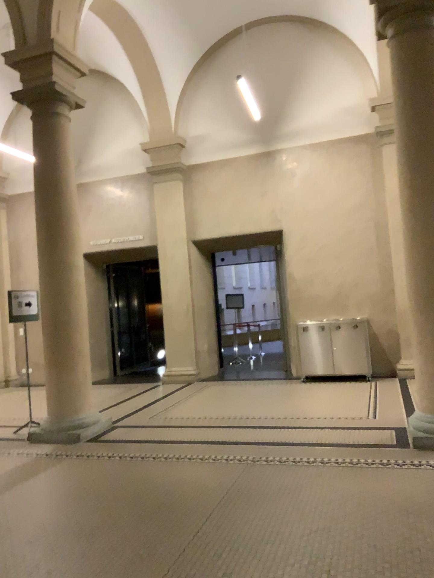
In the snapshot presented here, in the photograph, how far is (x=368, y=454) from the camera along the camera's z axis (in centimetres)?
430

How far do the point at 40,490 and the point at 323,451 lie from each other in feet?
8.15

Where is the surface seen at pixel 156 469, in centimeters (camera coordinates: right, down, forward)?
(-54, 167, 433)

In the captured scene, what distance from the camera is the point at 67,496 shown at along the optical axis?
385cm

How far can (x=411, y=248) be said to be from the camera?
4758 millimetres

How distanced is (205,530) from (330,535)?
0.78 meters

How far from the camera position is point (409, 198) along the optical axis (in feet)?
15.3

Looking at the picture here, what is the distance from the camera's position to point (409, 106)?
4.63 meters

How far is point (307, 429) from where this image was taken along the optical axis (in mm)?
4984

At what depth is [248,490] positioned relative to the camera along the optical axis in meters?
3.68

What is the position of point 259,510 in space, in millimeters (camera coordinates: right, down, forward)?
(302, 1564, 3320)

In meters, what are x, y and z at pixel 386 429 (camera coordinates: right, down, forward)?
(1.69, 1.45, 4.79)

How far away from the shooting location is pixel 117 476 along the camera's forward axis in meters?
4.23

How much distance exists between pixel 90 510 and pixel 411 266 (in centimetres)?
363

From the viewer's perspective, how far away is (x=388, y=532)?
2.92 meters
